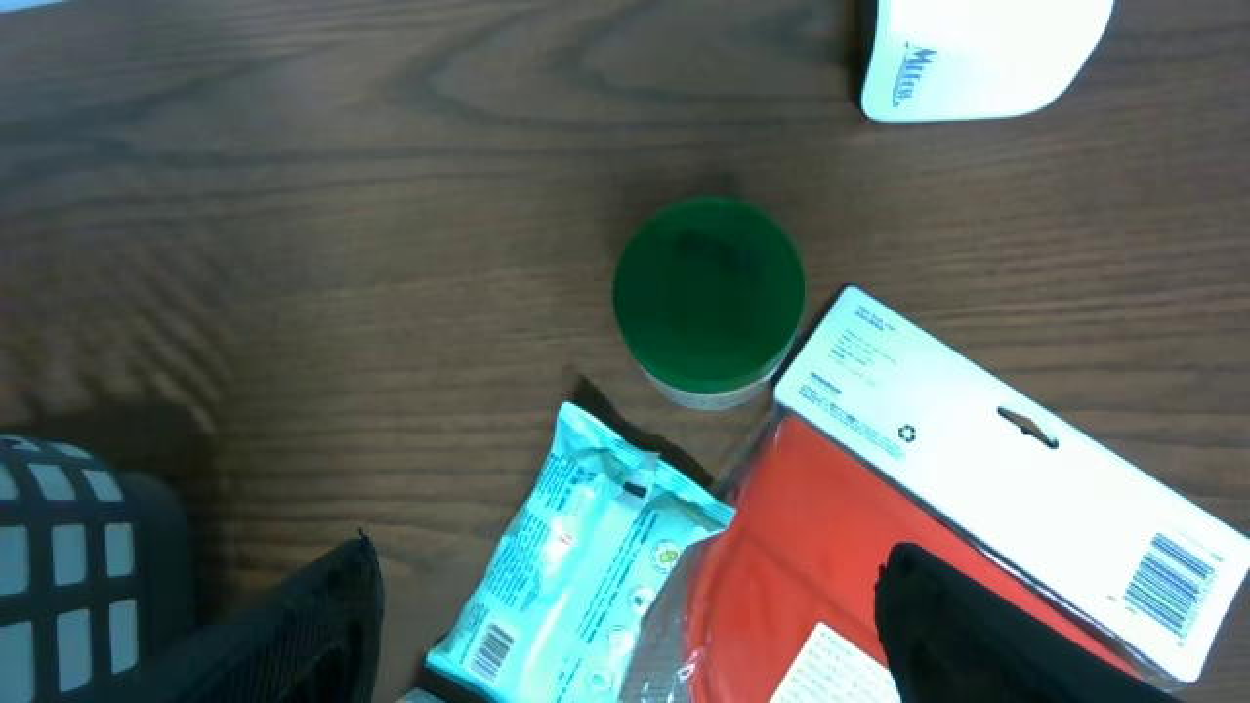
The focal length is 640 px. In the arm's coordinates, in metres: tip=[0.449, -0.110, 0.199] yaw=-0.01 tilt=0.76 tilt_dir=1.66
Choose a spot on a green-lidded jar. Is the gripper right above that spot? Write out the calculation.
Green-lidded jar: pixel (708, 295)
Going straight down, the gripper lands at: (665, 558)
Offset right in the image ≈ 0.017 m
Offset up in the image ≈ 0.085 m
Image right, in the arm's axes = (cos(yaw), sin(yaw)) = (cos(-0.01), sin(-0.01)) = (1.000, -0.010)
Image up, in the arm's axes = (-sin(yaw), cos(yaw)) = (0.010, 1.000)
Move = offset right × image right + offset up × image up = 0.017 × (1.000, -0.010) + 0.085 × (0.010, 1.000) = (0.018, 0.085) m
Target = tip + move = (0.449, -0.110) + (0.018, 0.085) = (0.467, -0.025) m
Distance to move = √(0.018² + 0.085²) = 0.087 m
Lined up (within 0.02 m)? 0.087 ≥ 0.02, so no
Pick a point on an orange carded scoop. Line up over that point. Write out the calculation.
Orange carded scoop: pixel (979, 479)
Going straight down, the gripper lands at: (665, 558)
Offset right in the image ≈ 0.129 m
Offset up in the image ≈ 0.032 m
Image right, in the arm's axes = (cos(yaw), sin(yaw)) = (cos(-0.01), sin(-0.01)) = (1.000, -0.010)
Image up, in the arm's axes = (-sin(yaw), cos(yaw)) = (0.010, 1.000)
Move = offset right × image right + offset up × image up = 0.129 × (1.000, -0.010) + 0.032 × (0.010, 1.000) = (0.129, 0.031) m
Target = tip + move = (0.449, -0.110) + (0.129, 0.031) = (0.578, -0.079) m
Distance to move = √(0.129² + 0.031²) = 0.133 m
Lined up before the move (within 0.02 m)? 0.133 ≥ 0.02, so no
